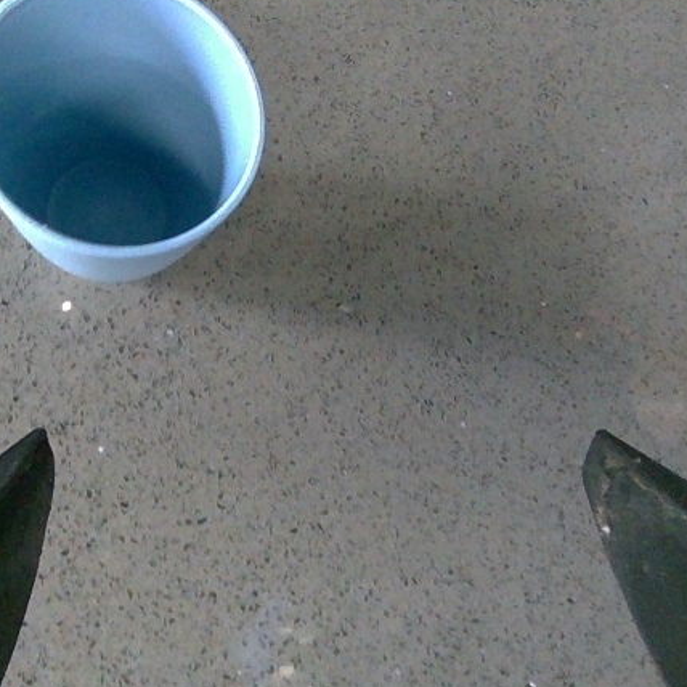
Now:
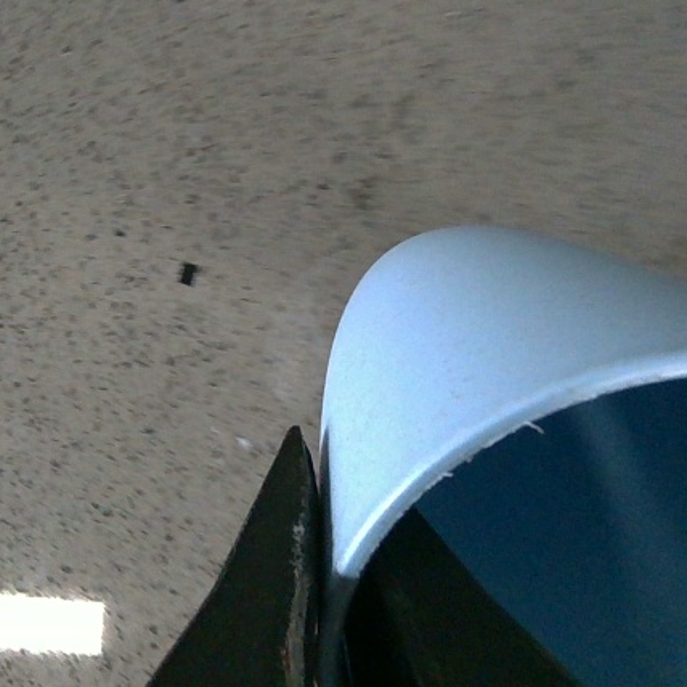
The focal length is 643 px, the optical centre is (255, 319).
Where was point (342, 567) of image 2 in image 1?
moved
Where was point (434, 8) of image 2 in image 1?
[245, 16]
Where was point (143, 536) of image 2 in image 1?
out of view
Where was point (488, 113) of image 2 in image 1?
[283, 89]
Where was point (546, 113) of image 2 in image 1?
[323, 95]
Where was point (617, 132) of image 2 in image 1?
[372, 114]
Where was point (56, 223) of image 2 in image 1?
out of view
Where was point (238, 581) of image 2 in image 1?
on the gripper
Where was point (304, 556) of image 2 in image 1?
on the gripper
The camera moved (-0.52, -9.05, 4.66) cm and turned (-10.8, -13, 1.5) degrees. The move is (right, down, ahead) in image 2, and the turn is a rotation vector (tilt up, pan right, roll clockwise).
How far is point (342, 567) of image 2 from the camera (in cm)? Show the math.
Same point in image 1: it moved, so can't triangulate
Depth ≈ 6.8 cm
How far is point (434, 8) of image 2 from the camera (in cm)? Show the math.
Same point in image 1: (245, 16)
Lens distortion: small
With the camera's turn undone = (245, 16) rotated by (10.8, 13, -1.5) degrees = (390, -160)
Disparity in y = -160 - 8 = -168 px
Pixels from centre = -160 - 319 = -479 px
Depth = (focal length * move down - pixels from centre * move ahead) / disparity = (643 * (-9.05) - (-479) * 4.66) / (-168) = (-5819.15 - (-2232.14)) / (-168) = -3587.01 / (-168) = 21.4 cm
